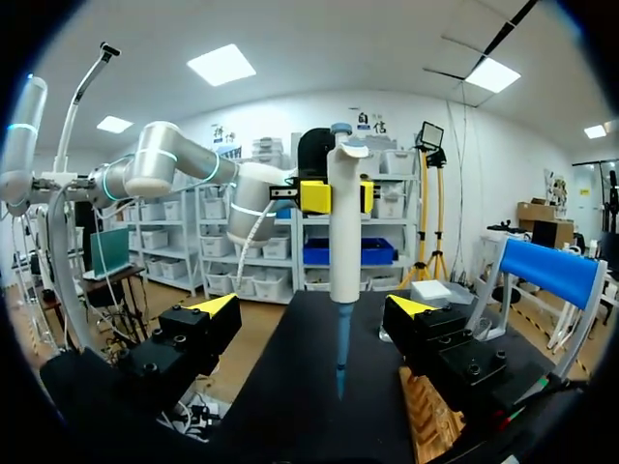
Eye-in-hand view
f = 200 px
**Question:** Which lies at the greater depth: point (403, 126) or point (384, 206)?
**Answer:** Point (403, 126).

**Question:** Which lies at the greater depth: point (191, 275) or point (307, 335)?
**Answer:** Point (191, 275).

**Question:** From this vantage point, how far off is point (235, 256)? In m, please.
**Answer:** 2.2 m.

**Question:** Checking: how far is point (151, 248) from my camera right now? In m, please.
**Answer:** 2.3 m.

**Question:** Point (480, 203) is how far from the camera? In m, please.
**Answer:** 2.1 m.

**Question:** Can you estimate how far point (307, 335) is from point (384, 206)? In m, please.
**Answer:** 1.5 m.

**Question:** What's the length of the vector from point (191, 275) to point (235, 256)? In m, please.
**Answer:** 0.7 m.

